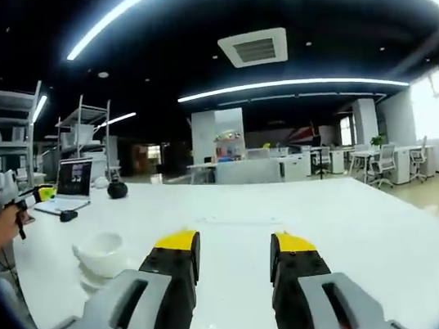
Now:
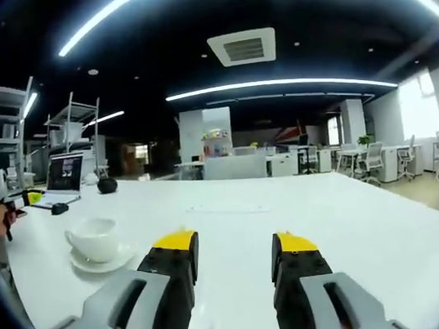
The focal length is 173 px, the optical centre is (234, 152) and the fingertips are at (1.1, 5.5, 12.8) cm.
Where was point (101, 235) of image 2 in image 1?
[109, 253]
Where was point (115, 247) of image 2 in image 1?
[123, 262]
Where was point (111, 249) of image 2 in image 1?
[119, 265]
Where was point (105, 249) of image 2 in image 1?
[113, 266]
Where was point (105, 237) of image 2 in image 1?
[113, 255]
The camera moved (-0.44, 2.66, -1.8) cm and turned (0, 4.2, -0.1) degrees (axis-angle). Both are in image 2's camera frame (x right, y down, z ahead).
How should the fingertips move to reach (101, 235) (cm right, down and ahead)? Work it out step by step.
Match in image 1: (109, 253)
Lens distortion: too large to triangulate
Estimated depth ≈ 19.0 cm
Right of the camera ≈ -21.1 cm
Down from the camera ≈ 13.2 cm
Offset = (right, down, depth) − fingertips = (-21.1, 13.2, 19.0) − (1.1, 5.5, 12.8) = (-22.2, 7.7, 6.2) cm
Between the fingers? no
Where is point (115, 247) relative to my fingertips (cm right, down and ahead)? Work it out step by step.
Match in image 1: (123, 262)
Lens distortion: too large to triangulate
Estimated depth ≈ 21.6 cm
Right of the camera ≈ -20.9 cm
Down from the camera ≈ 16.8 cm
Offset = (right, down, depth) − fingertips = (-20.9, 16.8, 21.6) − (1.1, 5.5, 12.8) = (-22.0, 11.3, 8.8) cm
Between the fingers? no
